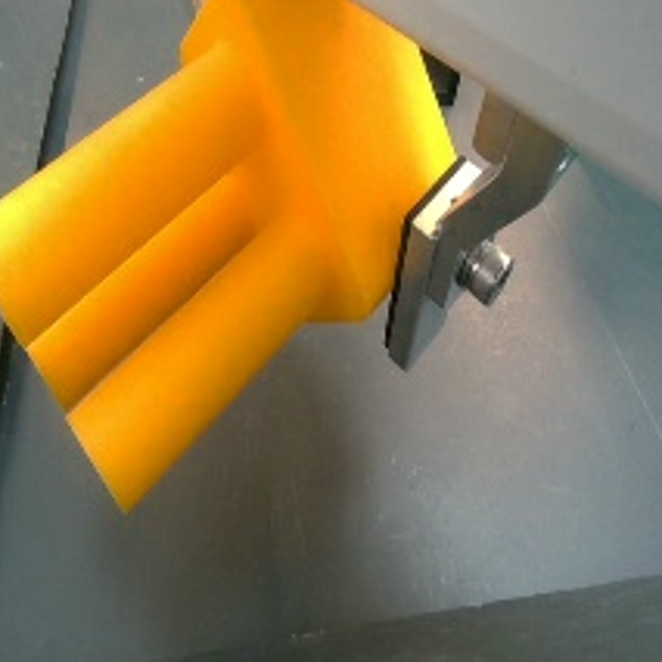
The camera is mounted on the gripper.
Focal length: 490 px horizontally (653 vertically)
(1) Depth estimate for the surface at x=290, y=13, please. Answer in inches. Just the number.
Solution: 4.2
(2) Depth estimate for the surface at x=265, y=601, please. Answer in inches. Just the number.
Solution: 6.0
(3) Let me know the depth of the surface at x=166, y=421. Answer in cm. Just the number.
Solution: 9.9
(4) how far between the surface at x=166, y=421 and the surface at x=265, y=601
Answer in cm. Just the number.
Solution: 7.4
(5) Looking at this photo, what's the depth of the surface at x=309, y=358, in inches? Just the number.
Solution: 7.7
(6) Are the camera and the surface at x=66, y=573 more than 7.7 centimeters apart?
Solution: yes
